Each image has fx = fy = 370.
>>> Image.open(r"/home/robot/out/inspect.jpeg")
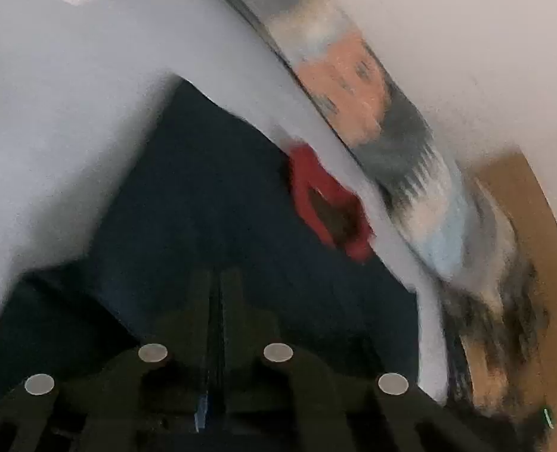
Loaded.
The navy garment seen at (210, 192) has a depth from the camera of 31 centimeters.
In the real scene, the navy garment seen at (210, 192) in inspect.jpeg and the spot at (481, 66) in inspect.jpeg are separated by 121 centimeters, point to point.
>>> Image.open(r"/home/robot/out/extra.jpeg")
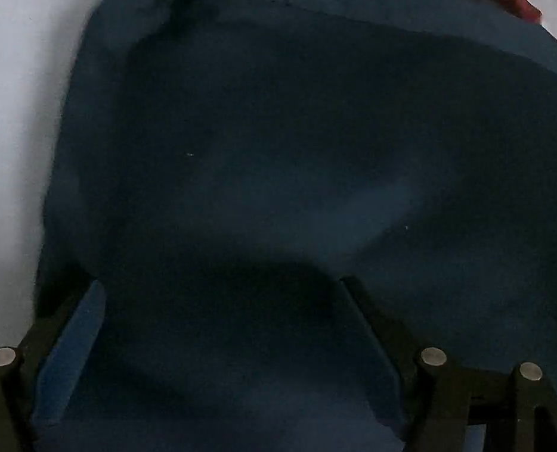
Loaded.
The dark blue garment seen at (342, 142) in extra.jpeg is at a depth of 13 centimeters.
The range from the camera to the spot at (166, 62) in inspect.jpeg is 35 centimeters.
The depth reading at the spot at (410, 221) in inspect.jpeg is 76 centimeters.
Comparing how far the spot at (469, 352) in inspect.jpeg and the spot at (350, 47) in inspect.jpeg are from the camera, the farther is the spot at (469, 352) in inspect.jpeg.
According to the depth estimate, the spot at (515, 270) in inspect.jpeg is 84 centimeters from the camera.
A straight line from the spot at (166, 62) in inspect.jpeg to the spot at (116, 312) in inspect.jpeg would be 28 centimeters long.
